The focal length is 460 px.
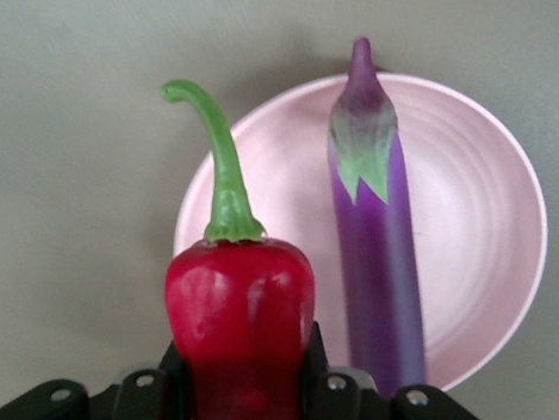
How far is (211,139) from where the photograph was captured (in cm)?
14.4

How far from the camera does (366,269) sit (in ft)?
0.727

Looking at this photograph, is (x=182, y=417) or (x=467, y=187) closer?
(x=182, y=417)

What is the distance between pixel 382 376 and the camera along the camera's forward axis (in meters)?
0.233

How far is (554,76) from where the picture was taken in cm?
24.7

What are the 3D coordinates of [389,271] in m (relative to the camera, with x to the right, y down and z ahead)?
(0.052, 0.029, 0.220)

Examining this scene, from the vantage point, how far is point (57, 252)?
0.268 metres

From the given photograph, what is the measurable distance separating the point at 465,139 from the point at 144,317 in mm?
212

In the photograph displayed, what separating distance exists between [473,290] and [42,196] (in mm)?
254

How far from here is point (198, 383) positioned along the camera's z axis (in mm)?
127

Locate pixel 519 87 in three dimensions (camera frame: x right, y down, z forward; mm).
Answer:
(131, -67, 248)

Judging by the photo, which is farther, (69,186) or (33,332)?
(33,332)

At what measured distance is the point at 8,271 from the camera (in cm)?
27.1

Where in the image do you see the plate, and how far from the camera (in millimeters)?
[477,245], 269 millimeters

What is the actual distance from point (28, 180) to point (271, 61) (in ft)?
0.488

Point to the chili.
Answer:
[238, 314]

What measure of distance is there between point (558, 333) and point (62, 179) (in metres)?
0.320

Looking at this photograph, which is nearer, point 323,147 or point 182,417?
point 182,417

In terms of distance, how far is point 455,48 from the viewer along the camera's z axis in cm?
24.0
